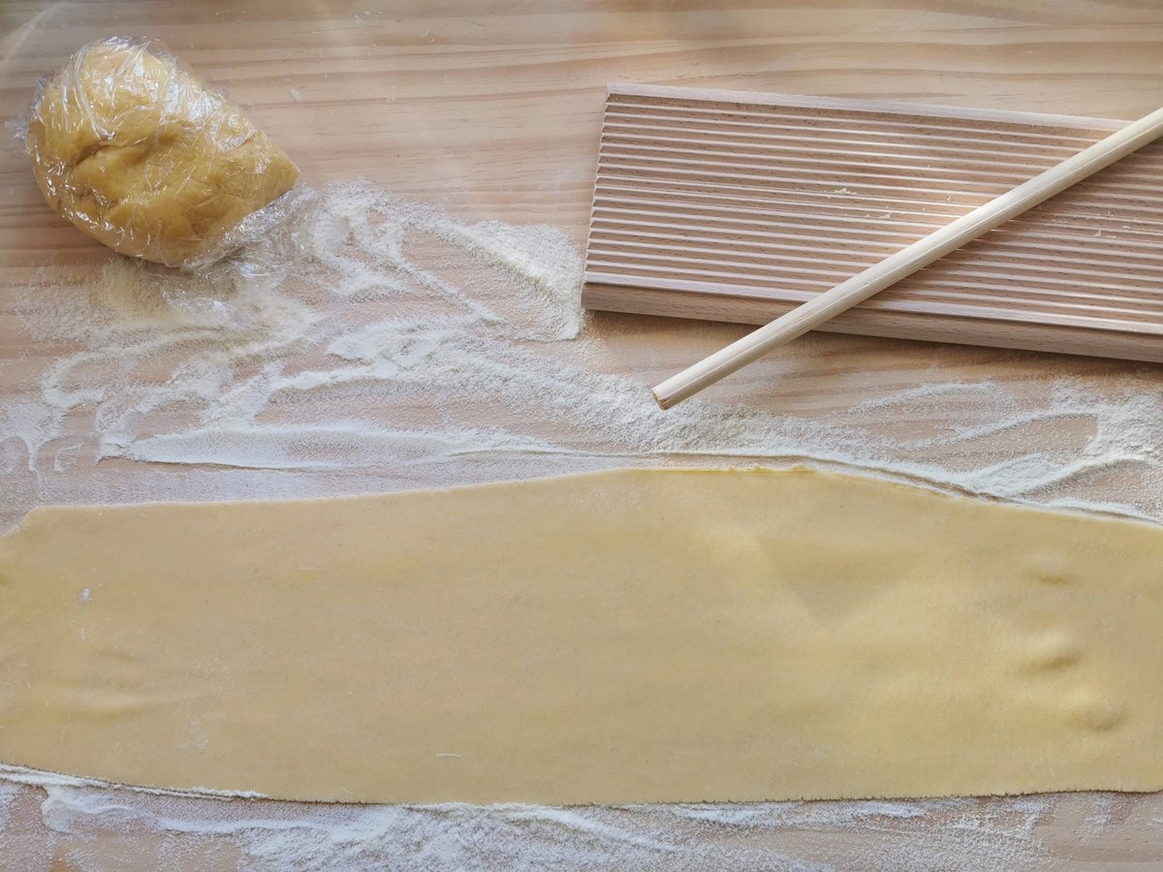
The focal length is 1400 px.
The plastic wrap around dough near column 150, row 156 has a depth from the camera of 472 millimetres.
